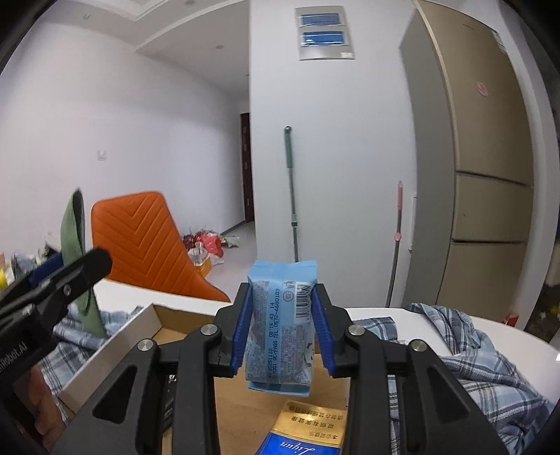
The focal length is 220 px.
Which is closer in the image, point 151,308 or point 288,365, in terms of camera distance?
point 288,365

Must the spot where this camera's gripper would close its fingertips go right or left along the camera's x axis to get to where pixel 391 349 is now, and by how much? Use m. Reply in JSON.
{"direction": "right", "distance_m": 0.045}

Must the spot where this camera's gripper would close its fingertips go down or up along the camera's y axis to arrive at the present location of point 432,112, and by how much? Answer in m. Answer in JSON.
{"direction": "up", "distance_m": 0.563}

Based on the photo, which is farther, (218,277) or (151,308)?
(218,277)

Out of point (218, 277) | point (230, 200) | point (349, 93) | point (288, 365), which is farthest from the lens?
point (230, 200)

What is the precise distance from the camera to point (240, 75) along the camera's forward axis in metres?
2.491

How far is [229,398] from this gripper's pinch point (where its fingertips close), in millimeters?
124

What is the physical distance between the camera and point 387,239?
1.133 meters

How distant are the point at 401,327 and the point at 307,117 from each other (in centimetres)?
114.5

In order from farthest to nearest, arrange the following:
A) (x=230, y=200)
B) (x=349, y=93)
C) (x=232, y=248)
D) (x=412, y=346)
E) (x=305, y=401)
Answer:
(x=230, y=200) > (x=232, y=248) > (x=349, y=93) > (x=305, y=401) > (x=412, y=346)

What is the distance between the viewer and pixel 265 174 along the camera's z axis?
4.020 feet

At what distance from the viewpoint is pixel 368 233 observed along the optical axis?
1.156 meters

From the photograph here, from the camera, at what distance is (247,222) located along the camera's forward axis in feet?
13.943

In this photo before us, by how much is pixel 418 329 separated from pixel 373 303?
45.61 inches

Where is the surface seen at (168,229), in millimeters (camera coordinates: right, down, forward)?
(-462, -17, 817)

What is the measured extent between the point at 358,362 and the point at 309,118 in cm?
123.5

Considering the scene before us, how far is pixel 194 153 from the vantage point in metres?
2.594

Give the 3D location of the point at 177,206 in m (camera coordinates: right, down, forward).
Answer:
(-1.215, -0.324, 2.359)

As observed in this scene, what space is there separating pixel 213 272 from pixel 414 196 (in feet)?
6.322

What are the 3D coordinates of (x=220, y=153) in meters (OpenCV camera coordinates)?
(-0.950, -1.296, 3.233)

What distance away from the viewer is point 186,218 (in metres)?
2.543

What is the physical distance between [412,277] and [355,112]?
0.982 metres

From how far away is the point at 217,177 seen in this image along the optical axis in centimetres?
320.1

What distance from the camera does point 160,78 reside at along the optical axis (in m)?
1.674

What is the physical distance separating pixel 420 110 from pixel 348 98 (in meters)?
0.406

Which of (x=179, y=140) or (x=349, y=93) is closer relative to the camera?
(x=349, y=93)

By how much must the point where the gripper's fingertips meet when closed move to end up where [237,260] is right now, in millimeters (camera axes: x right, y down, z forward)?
(-474, 275, 2308)
